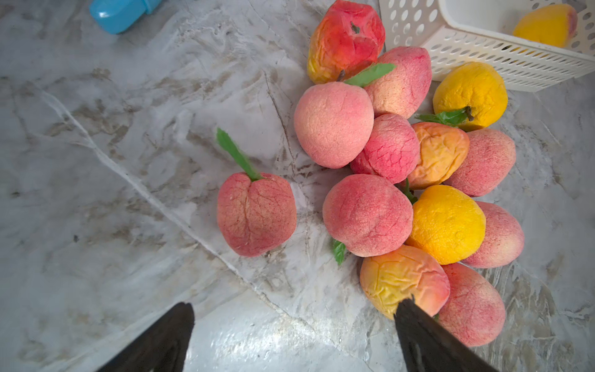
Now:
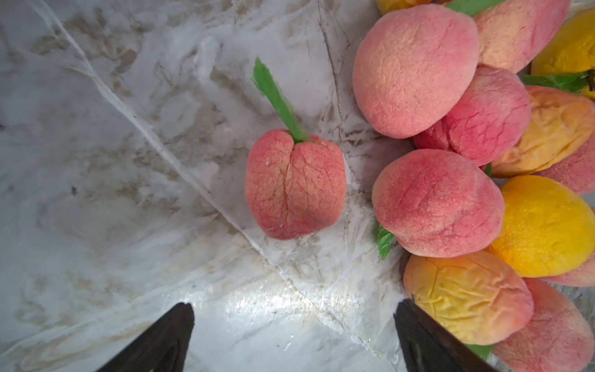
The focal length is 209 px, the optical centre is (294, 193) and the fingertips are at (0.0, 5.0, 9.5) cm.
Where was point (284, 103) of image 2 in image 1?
[240, 154]
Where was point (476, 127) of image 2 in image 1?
[383, 156]
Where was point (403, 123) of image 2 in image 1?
[332, 158]
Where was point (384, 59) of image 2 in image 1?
[309, 118]
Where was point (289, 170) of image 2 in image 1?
[248, 201]
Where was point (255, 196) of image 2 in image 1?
[224, 223]
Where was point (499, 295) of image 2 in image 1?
[421, 278]
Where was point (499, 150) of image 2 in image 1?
[405, 169]
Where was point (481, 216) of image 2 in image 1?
[392, 218]
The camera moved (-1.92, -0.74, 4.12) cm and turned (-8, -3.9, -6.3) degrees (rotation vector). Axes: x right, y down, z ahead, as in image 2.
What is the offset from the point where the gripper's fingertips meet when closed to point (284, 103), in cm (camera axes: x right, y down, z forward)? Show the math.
Match in image 1: (240, 154)
Lens distortion: small
Corrected for the turn = (240, 154) rotated by (8, 3.9, 6.3) degrees = (259, 119)
Disparity in x = 259 - 284 = -25 px
Pixels from centre = 259 - 294 = -35 px
Depth = (focal length · move right - pixels from centre · move ahead) / disparity = (209 · (-1.92) - (-35) · 4.12) / (-25) = (-401.28 - (-144.2)) / (-25) = -257.08 / (-25) = 10.3 cm
Right of the camera ≈ -0.5 cm
Down from the camera ≈ -4.2 cm
From the fingertips = (right, down, depth) - fingertips = (-0.5, -4.2, 10.3) - (0.0, 5.0, 9.5) = (-0.5, -9.2, 0.8) cm
Between the fingers? no
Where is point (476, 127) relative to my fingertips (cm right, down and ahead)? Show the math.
Match in image 1: (383, 156)
Lens distortion: small
Corrected for the turn = (383, 156) rotated by (8, 3.9, 6.3) degrees = (409, 135)
Disparity in x = 409 - 476 = -67 px
Pixels from centre = 409 - 294 = 115 px
Depth = (focal length · move right - pixels from centre · move ahead) / disparity = (209 · (-1.92) - 115 · 4.12) / (-67) = (-401.28 - 473.8) / (-67) = -875.08 / (-67) = 13.1 cm
Right of the camera ≈ 11.4 cm
Down from the camera ≈ -3.9 cm
From the fingertips = (right, down, depth) - fingertips = (11.4, -3.9, 13.1) - (0.0, 5.0, 9.5) = (11.4, -8.9, 3.6) cm
Between the fingers? no
